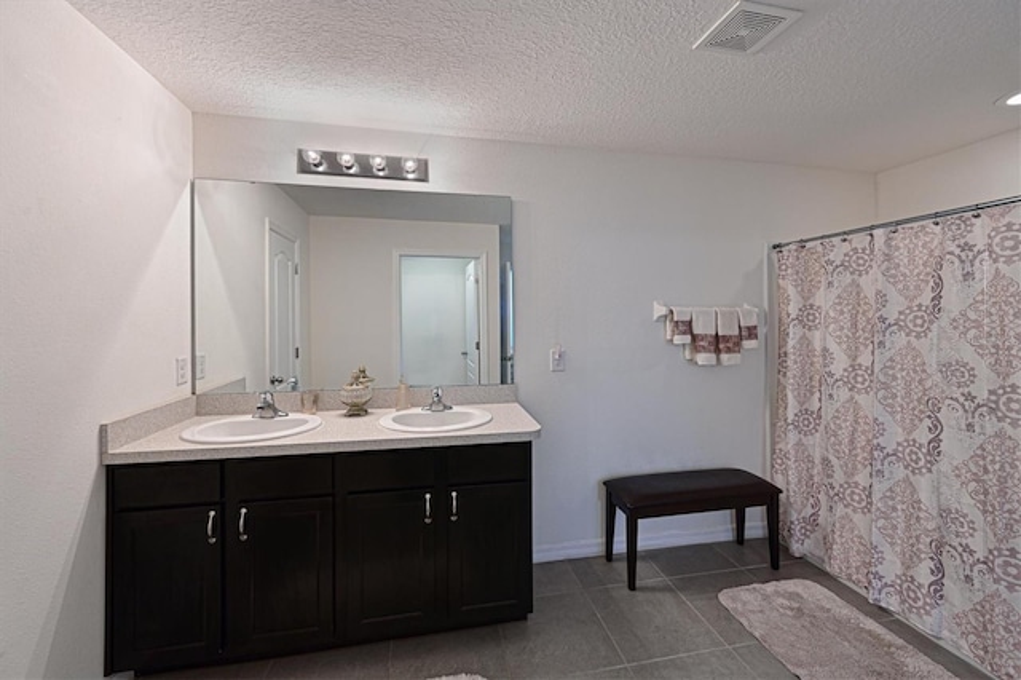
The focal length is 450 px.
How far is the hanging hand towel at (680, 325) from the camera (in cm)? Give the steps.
Endpoints: (680, 306), (680, 344)
Real size ≈ 22.5 cm
Apparent size = 344 − 306 = 38 px
Distance from the camera = focal length × real size ÷ apparent size = 450 × 22.5 ÷ 38 = 266.4 cm
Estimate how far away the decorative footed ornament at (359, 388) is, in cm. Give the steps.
Endpoints: (361, 365), (356, 416)
Real size ≈ 25.2 cm
Apparent size = √((361 − 356)² + (416 − 365)²) = 51 px
Distance from the camera = focal length × real size ÷ apparent size = 450 × 25.2 ÷ 51 = 222.4 cm
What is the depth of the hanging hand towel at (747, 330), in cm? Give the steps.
Endpoints: (748, 305), (752, 349)
Real size ≈ 27.0 cm
Apparent size = √((752 − 748)² + (349 − 305)²) = 44 px
Distance from the camera = focal length × real size ÷ apparent size = 450 × 27.0 ÷ 44 = 276.1 cm
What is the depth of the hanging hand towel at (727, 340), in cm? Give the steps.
Endpoints: (727, 307), (730, 365)
Real size ≈ 34.7 cm
Apparent size = √((730 − 727)² + (365 − 307)²) = 58 px
Distance from the camera = focal length × real size ÷ apparent size = 450 × 34.7 ÷ 58 = 269.2 cm
